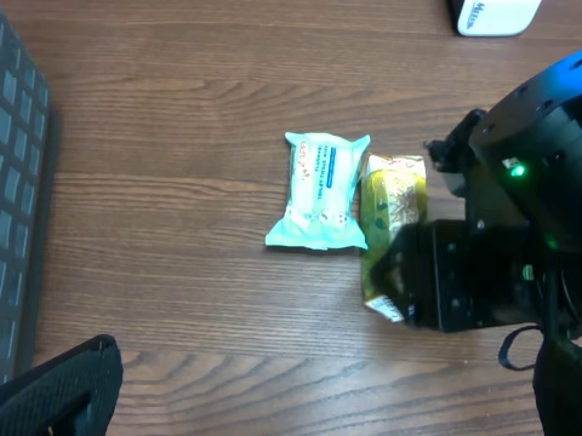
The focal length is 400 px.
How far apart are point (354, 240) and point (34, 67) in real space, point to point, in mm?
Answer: 319 mm
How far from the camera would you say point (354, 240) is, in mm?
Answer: 333 mm
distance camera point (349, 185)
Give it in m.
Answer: 0.35 m
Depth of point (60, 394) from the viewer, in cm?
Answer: 8 cm
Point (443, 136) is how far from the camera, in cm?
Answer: 40 cm
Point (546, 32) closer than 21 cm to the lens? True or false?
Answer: false
